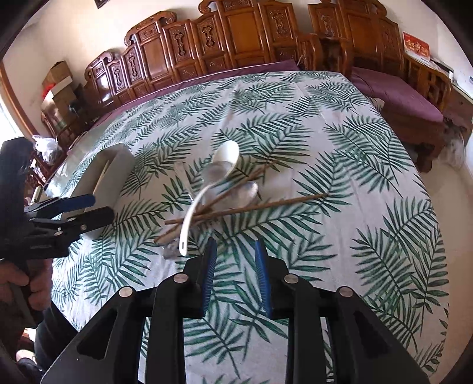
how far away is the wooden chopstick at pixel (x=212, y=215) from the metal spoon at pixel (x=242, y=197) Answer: Around 45 millimetres, point to point.
